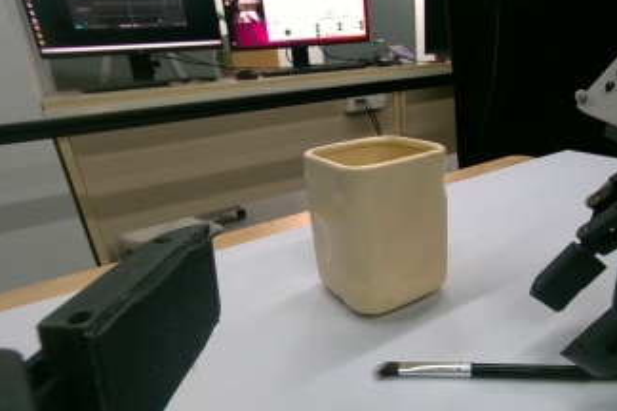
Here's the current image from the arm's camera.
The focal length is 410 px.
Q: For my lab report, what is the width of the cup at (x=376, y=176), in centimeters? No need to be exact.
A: 9 centimeters
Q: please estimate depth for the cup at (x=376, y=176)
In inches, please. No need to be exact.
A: 10 inches
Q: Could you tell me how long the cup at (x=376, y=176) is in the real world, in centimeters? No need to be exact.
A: 14 centimeters
